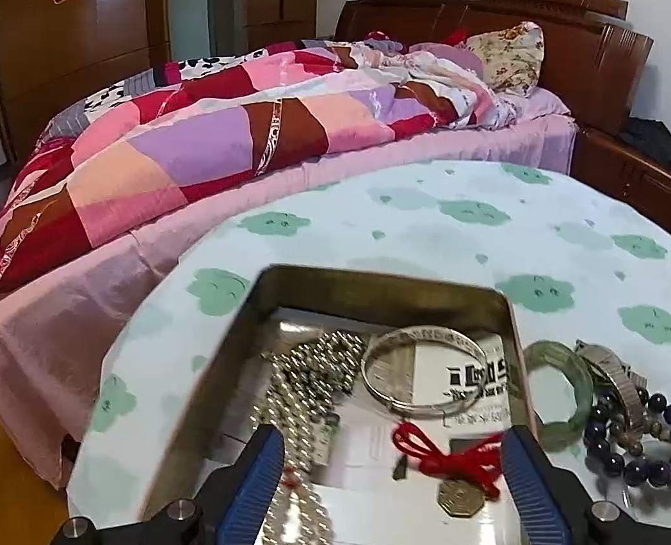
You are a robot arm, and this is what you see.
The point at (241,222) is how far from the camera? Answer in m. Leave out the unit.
0.367
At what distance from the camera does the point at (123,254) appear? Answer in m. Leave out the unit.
0.656
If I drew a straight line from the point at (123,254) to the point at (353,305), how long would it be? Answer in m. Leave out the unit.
0.579
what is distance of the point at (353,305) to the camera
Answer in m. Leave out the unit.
0.249
